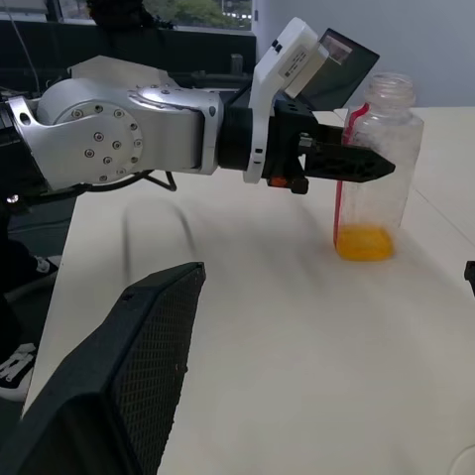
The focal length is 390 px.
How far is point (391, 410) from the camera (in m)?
0.251
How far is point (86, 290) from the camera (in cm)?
31.5
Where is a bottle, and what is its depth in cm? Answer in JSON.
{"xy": [384, 127], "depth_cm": 28.5}
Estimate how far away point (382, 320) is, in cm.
31.1
